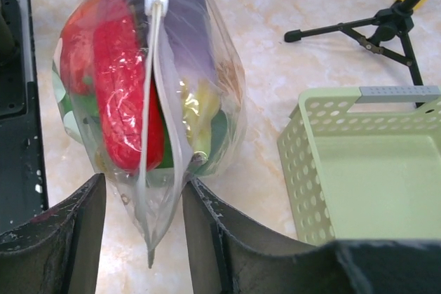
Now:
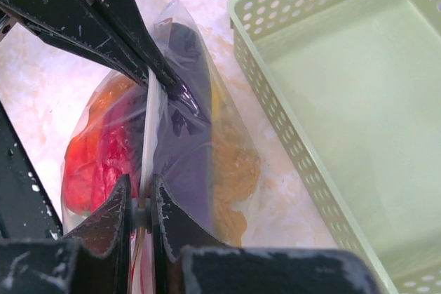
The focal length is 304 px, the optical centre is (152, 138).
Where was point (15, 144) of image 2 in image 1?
[35, 137]
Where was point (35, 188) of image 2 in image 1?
[38, 188]
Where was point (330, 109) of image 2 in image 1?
[351, 227]
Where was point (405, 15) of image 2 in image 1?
[435, 170]
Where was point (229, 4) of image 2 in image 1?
[301, 97]
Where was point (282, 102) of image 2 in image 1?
[327, 204]
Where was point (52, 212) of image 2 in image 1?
hidden
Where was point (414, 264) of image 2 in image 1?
out of view
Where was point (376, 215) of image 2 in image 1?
out of view
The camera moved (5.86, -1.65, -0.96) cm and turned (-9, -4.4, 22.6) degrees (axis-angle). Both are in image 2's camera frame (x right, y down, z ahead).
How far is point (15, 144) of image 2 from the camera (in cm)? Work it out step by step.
Same point in image 1: (35, 137)
Lens distortion: small
Without the rotation = (35, 137) rotated by (9, 4.4, -22.6) degrees = (60, 130)
Parallax in x = 60 - 15 = 45 px
Pixels from centre = 60 - 152 = -92 px
Depth = (focal length * move right - pixels from centre * move ahead) / parallax = (304 * 5.86 - (-92) * (-0.96)) / 45 = (1781.44 - 88.32) / 45 = 1693.12 / 45 = 37.6 cm
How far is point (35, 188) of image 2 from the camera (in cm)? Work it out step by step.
Same point in image 1: (38, 188)
Lens distortion: small
Without the rotation = (38, 188) rotated by (9, 4.4, -22.6) degrees = (83, 174)
Parallax in x = 83 - 35 = 48 px
Pixels from centre = 83 - 152 = -69 px
Depth = (focal length * move right - pixels from centre * move ahead) / parallax = (304 * 5.86 - (-69) * (-0.96)) / 48 = (1781.44 - 66.24) / 48 = 1715.2 / 48 = 35.7 cm
